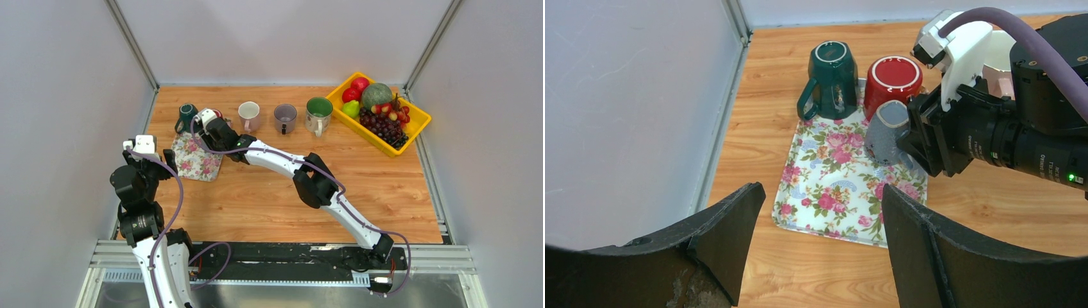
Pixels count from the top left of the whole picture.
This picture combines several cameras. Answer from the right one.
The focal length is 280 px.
Q: What is the lateral distance, with direction, from the gripper tips to the floral tray at <833, 199>?
A: 1.9 cm to the right
Q: Relative to the hand, does the inverted dark green mug at <833, 73> fall on the left or right?
A: Right
Q: Distance from the jaw tips to the floral tray at <833, 199> along the approach axis?
A: 13.1 cm
